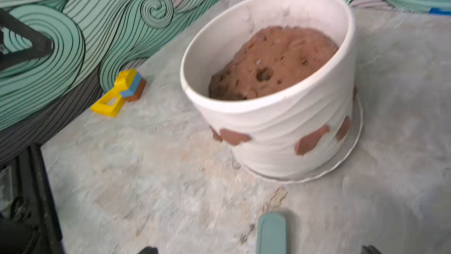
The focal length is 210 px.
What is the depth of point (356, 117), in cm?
30.7
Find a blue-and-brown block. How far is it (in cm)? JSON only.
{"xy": [131, 94], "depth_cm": 50.6}
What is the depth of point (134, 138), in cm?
44.2
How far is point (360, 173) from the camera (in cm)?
27.0
